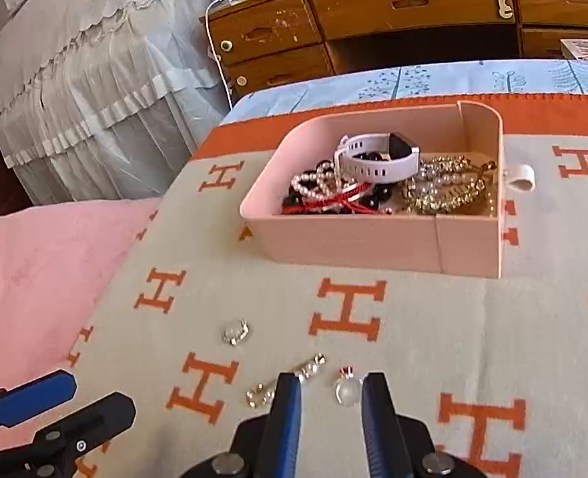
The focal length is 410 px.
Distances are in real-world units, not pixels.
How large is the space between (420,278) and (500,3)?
2.730 feet

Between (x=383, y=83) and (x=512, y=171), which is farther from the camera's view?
(x=383, y=83)

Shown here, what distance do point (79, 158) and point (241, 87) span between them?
831 mm

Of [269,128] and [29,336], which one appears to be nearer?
[269,128]

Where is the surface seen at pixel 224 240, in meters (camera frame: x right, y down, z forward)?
(-0.060, 0.000, 0.350)

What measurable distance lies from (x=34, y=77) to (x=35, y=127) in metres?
0.228

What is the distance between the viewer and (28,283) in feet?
2.499

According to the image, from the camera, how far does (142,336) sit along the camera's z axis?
0.307 m

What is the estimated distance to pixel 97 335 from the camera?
0.331 meters

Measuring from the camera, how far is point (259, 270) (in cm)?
30.8

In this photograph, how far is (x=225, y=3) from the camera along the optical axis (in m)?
1.032

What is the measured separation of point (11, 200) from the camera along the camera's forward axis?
262.1 cm

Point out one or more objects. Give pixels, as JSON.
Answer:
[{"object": "ring", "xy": [347, 390]}]

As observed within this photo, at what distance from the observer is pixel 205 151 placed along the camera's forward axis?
0.491 m

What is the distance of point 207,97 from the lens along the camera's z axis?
125.5cm

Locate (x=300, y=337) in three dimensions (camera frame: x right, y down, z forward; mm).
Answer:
(4, 61, 249)

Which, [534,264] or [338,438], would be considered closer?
[338,438]

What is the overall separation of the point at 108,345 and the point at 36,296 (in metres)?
0.537
